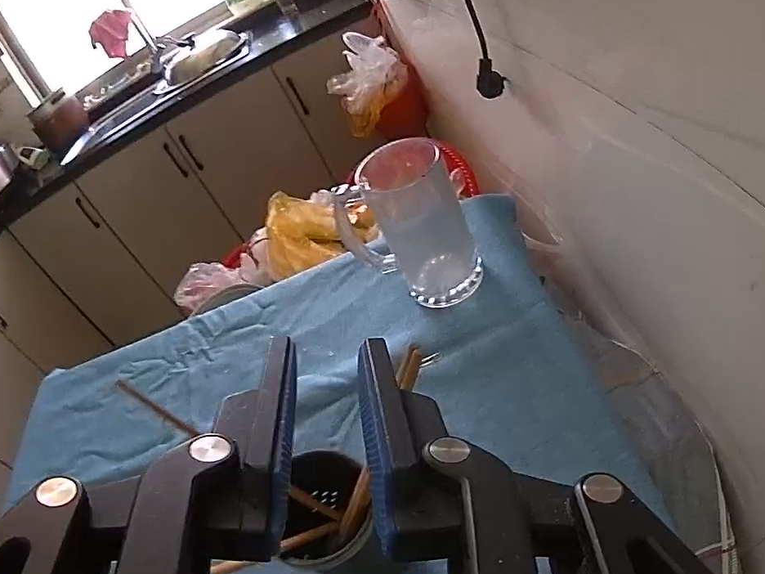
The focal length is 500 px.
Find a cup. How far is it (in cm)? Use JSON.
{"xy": [436, 278], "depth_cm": 47.6}
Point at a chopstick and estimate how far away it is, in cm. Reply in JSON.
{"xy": [319, 507], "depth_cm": 29.6}
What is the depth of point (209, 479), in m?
0.072
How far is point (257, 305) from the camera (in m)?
0.614
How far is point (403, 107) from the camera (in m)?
1.256
